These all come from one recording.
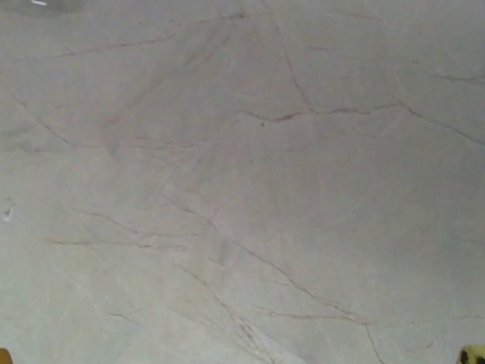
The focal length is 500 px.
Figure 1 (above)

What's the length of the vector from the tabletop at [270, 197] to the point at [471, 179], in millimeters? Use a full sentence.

The straight-line distance between the tabletop at [270, 197] and the point at [471, 179] is 77 mm.

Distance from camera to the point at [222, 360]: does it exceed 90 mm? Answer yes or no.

Yes.

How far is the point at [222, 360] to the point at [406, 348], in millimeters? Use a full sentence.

The direct distance between the point at [222, 360] and the point at [406, 348] works out to 75 mm.

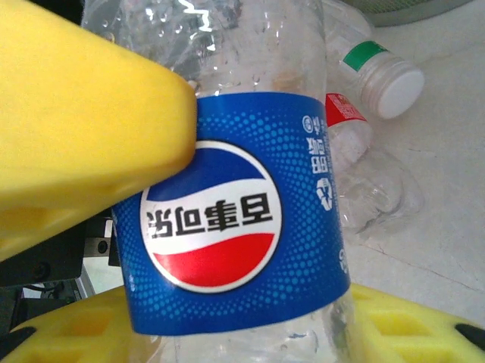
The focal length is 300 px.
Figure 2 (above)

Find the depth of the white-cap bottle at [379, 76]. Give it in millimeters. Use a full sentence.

The white-cap bottle at [379, 76] sits 205 mm from the camera.

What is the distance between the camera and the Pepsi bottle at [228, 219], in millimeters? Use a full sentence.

The Pepsi bottle at [228, 219] appears at a camera distance of 56 mm.

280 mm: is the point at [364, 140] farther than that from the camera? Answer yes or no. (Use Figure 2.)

No.

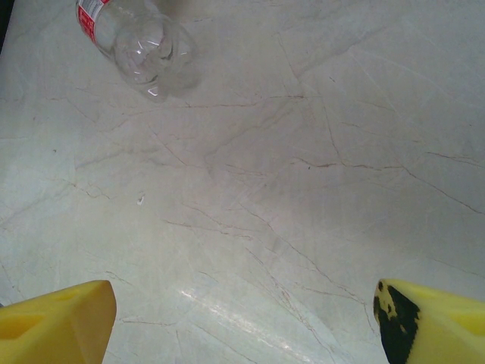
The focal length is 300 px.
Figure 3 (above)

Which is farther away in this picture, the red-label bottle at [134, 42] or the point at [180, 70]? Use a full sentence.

As for the red-label bottle at [134, 42] and the point at [180, 70], the farther away is the point at [180, 70].

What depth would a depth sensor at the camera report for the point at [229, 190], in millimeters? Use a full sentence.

From the viewpoint of this photo, the point at [229, 190] is 227 mm away.

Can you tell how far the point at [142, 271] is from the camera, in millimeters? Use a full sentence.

The point at [142, 271] sits 249 mm from the camera.

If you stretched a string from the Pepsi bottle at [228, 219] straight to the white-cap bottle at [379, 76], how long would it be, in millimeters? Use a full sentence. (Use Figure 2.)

In the real scene, the Pepsi bottle at [228, 219] and the white-cap bottle at [379, 76] are separated by 196 mm, point to point.

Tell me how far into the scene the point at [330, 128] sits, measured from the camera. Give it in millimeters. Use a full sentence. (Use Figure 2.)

From the lens, the point at [330, 128] is about 197 mm away.

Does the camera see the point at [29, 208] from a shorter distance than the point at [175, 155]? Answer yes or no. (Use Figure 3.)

No.

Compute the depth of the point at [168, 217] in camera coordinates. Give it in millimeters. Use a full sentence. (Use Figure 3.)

The z-distance from the camera to the point at [168, 217] is 247 mm.

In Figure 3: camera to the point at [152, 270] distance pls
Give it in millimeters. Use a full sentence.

From where the picture was taken, the point at [152, 270] is about 246 mm away.

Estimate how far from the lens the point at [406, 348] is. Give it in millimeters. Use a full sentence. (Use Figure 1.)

Looking through the camera, the point at [406, 348] is about 185 mm away.

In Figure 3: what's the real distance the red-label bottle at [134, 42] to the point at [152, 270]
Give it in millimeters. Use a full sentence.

The straight-line distance between the red-label bottle at [134, 42] and the point at [152, 270] is 177 mm.

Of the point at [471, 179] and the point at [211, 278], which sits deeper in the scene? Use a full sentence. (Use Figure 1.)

Of the pair the point at [471, 179] and the point at [211, 278], the one farther out is the point at [211, 278].

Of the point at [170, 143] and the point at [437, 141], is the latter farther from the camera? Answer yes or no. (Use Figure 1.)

No.

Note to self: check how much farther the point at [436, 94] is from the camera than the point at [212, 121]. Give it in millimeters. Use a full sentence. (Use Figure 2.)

The point at [436, 94] is more remote from the camera than the point at [212, 121] by 168 mm.

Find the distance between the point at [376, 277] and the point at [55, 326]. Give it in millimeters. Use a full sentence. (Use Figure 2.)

Going straight from the point at [376, 277] to the point at [55, 326] covers 200 mm.

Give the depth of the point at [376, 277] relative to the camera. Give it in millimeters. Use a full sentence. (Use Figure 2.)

The camera is separated from the point at [376, 277] by 206 mm.

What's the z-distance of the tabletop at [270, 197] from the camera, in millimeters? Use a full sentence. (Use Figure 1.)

Along the camera's viewing axis, the tabletop at [270, 197] is 211 mm out.

